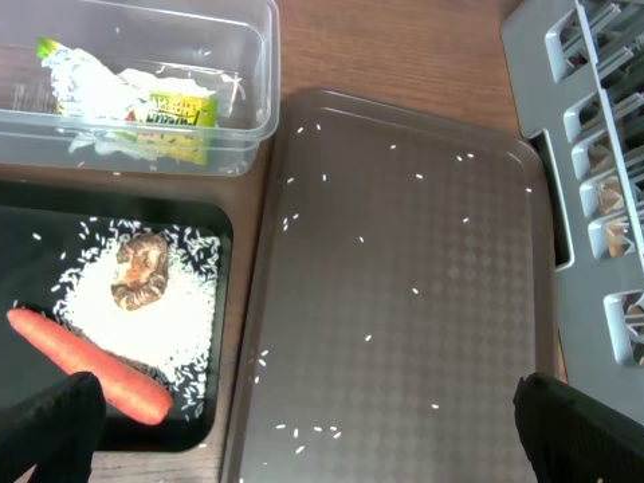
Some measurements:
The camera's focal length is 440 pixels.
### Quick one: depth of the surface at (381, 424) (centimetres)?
Roughly 37.5 cm from the viewpoint.

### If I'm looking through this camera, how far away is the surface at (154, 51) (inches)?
15.8 in.

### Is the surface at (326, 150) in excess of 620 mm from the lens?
Nope.

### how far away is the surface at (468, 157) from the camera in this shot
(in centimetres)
I'd estimate 46.9 cm.

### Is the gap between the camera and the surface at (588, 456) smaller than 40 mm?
Nope.

